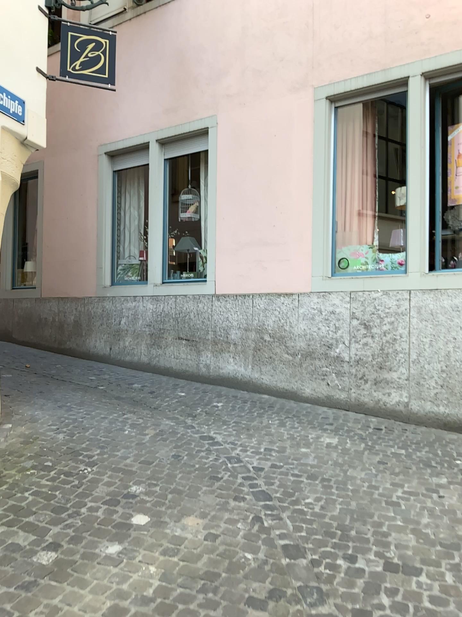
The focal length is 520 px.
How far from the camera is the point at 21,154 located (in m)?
4.34

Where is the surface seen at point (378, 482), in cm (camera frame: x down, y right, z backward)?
(117, 97, -345)

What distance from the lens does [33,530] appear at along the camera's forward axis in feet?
8.75

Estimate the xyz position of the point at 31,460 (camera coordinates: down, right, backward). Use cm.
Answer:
(106, -139, -358)

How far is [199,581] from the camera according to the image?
2293mm

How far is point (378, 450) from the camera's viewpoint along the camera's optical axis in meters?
4.10

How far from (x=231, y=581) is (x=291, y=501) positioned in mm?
907

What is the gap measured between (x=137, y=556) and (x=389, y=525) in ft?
4.51

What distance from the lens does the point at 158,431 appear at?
14.2ft

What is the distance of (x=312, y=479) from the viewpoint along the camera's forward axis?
3.48 m

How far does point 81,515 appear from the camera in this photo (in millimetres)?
2828

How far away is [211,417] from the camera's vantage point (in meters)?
4.88

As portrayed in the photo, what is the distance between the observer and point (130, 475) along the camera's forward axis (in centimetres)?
342

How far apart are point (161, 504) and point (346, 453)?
166 cm

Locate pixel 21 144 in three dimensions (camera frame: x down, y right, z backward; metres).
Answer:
(-1.36, -1.77, -4.34)
